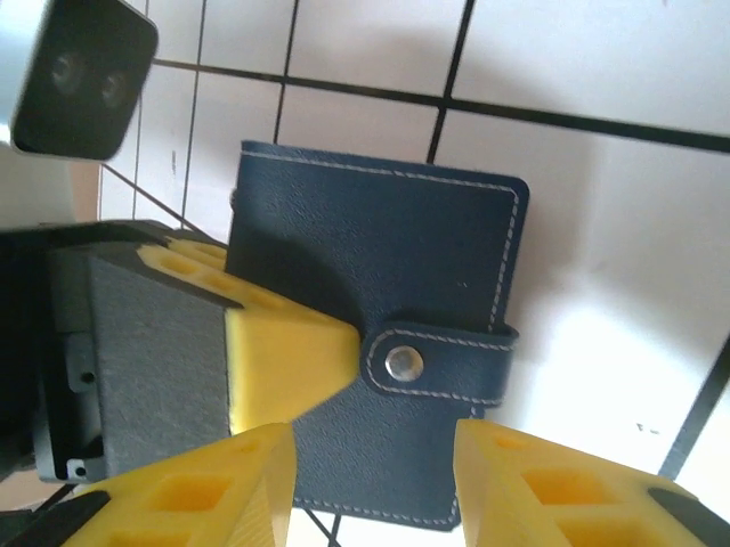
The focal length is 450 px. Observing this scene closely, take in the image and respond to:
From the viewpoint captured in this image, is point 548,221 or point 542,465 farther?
point 548,221

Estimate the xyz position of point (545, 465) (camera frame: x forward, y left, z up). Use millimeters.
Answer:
(70, -28, -29)

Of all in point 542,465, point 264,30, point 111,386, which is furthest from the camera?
point 264,30

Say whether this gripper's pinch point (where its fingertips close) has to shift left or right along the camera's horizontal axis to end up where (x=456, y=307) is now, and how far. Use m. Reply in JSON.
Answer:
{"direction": "right", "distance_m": 0.022}

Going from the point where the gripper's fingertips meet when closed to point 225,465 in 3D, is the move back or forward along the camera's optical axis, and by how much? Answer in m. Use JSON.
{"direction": "back", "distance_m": 0.021}

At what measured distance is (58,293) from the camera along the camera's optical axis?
108 mm

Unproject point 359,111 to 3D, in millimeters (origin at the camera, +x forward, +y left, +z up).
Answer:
(184, 2, 68)

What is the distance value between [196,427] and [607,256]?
0.373ft

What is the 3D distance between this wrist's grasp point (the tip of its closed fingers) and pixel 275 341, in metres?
0.03

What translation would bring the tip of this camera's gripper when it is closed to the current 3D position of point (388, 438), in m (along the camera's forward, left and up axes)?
(0.033, -0.005, -0.010)

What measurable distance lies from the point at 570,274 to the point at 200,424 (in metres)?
0.11

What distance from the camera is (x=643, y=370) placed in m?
0.12

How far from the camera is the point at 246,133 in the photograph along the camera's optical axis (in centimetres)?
24.7

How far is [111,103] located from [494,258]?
11.3cm

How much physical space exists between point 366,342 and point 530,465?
58 millimetres

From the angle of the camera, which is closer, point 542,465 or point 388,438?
point 542,465

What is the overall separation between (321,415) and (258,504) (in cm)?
6.0

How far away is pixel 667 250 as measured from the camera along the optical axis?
0.362 feet

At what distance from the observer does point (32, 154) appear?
0.11 metres

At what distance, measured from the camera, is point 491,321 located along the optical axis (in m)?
0.12

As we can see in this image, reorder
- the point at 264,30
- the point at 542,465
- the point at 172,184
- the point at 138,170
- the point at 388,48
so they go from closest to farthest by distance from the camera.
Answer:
the point at 542,465 → the point at 388,48 → the point at 264,30 → the point at 172,184 → the point at 138,170

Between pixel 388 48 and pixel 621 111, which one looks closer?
pixel 621 111

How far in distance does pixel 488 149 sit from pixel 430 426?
0.285 feet

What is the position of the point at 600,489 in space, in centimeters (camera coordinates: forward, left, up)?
(6.5, -3.4, -3.1)

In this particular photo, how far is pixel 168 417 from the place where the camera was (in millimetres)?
106

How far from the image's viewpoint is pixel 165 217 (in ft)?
1.10

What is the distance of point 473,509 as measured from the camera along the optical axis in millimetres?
79
